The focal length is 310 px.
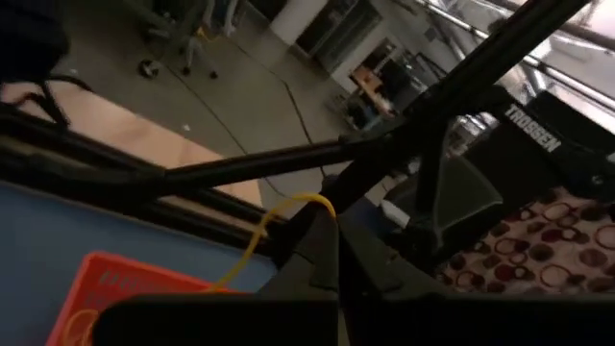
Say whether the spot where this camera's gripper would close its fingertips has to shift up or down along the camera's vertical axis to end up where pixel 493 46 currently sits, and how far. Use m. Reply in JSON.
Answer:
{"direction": "up", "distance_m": 0.152}

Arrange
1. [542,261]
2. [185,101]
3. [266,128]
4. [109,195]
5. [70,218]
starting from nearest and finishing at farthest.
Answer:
[70,218], [109,195], [542,261], [185,101], [266,128]

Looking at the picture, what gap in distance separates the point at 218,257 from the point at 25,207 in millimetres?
188

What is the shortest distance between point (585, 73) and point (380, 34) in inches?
114.08

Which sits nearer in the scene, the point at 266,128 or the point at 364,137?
the point at 364,137

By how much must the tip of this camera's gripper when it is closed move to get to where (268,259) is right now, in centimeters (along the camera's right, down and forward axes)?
(-6.7, 9.9, 32.6)

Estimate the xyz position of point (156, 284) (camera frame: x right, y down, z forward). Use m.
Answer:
(-0.122, 0.087, 0.245)

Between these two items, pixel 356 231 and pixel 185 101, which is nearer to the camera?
pixel 356 231

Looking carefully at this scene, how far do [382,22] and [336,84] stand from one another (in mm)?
1252

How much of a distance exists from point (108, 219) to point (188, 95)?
2327mm

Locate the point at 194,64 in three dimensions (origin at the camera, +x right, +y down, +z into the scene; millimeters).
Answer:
(-1047, -1011, 2823)

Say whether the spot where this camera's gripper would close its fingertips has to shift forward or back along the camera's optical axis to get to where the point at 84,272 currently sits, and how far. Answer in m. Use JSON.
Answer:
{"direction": "forward", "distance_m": 0.095}

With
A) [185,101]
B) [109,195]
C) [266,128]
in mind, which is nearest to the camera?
[109,195]

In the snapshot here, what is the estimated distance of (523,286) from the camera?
177.0cm

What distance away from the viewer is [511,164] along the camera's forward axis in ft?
5.82

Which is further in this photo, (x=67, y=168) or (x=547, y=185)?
(x=547, y=185)

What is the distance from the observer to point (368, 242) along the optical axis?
8.2 centimetres

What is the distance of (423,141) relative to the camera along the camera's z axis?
36.2cm

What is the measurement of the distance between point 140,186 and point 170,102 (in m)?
2.09

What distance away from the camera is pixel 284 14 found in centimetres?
530.8

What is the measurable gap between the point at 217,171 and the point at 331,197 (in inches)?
6.01

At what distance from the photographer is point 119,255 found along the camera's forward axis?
0.960 ft

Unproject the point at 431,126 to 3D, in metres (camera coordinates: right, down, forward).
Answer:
(0.140, -0.056, 0.354)

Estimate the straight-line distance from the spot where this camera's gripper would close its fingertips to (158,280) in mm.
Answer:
197

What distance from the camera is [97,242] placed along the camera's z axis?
0.939ft

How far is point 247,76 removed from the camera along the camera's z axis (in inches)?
144.13

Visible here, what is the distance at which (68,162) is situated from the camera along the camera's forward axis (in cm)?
30.3
